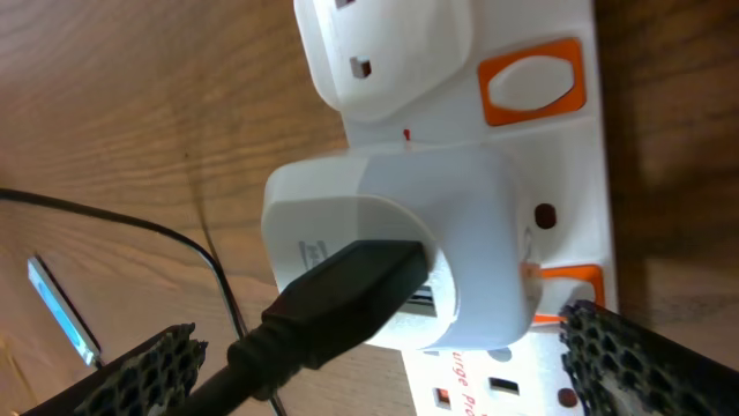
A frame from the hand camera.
what's the real distance pixel x=501, y=68 to pixel x=411, y=89
I need it in m. About 0.022 m apart.
Where along the depth axis is pixel x=353, y=39, counting from the camera? I need it in m. The camera is 0.098 m from pixel x=353, y=39.
Give me the depth of pixel x=206, y=119. I need it in m. Roughly 0.190 m.
Is pixel x=460, y=224 nearer the camera than pixel x=411, y=89, or is it the reverse? It looks like pixel x=460, y=224 is nearer.
